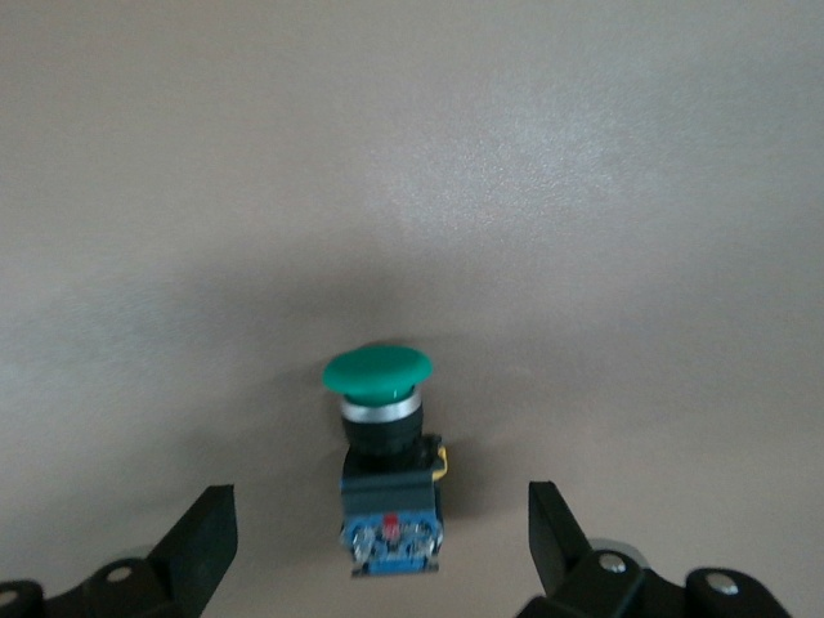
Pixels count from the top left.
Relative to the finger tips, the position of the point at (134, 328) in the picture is higher.
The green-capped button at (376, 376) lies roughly 4 cm from the fingertips.
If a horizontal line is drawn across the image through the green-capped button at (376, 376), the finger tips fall below it.
